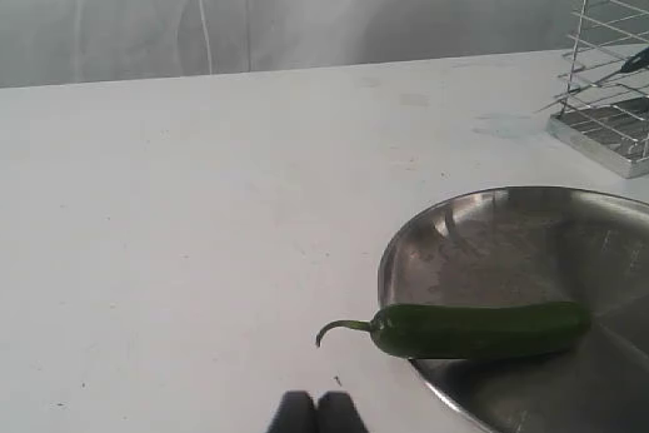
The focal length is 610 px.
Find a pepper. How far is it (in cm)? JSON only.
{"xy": [479, 329], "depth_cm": 32.2}
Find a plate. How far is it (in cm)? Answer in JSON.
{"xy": [610, 399], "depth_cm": 31.8}
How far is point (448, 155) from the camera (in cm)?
55.0
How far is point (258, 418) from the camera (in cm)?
30.9
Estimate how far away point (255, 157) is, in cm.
54.8
